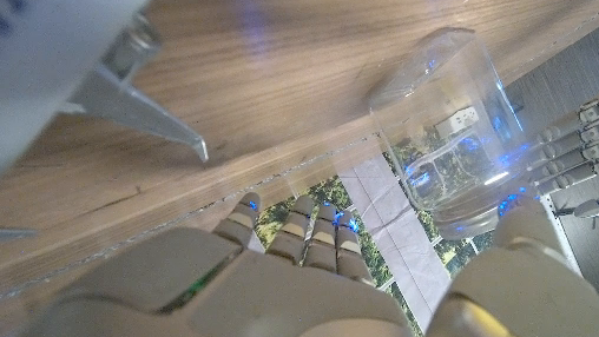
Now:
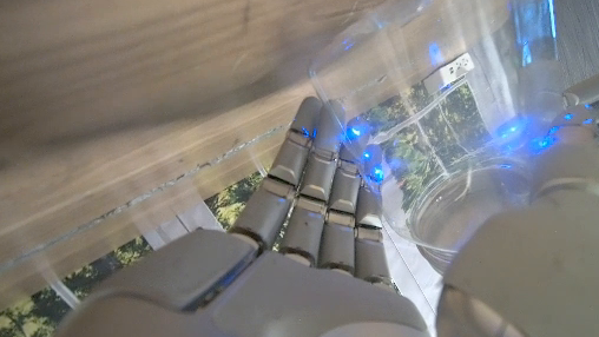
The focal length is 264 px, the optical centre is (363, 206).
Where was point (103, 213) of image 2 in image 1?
[205, 198]
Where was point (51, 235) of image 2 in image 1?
[176, 207]
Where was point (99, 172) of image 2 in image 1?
[235, 155]
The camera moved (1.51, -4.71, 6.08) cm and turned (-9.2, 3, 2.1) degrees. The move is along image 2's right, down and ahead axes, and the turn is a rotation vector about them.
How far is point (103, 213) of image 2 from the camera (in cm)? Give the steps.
In image 1: (205, 198)
Lens distortion: small
Corrected for the turn = (205, 198) rotated by (9.2, -3, -2.1) degrees = (182, 160)
Parallax in x = 182 - 103 = 79 px
Pixels from centre = 182 - 363 = -181 px
Depth = (focal length × move right - pixels from centre × move ahead) / parallax = (264 × 1.51 - (-181) × 6.08) / 79 = (398.64 - (-1100.48)) / 79 = 1499.12 / 79 = 19.0 cm
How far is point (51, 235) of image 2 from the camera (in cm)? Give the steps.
In image 1: (176, 207)
Lens distortion: small
Corrected for the turn = (176, 207) rotated by (9.2, -3, -2.1) degrees = (152, 171)
Parallax in x = 152 - 51 = 101 px
Pixels from centre = 152 - 363 = -211 px
Depth = (focal length × move right - pixels from centre × move ahead) / parallax = (264 × 1.51 - (-211) × 6.08) / 101 = (398.64 - (-1282.88)) / 101 = 1681.52 / 101 = 16.6 cm
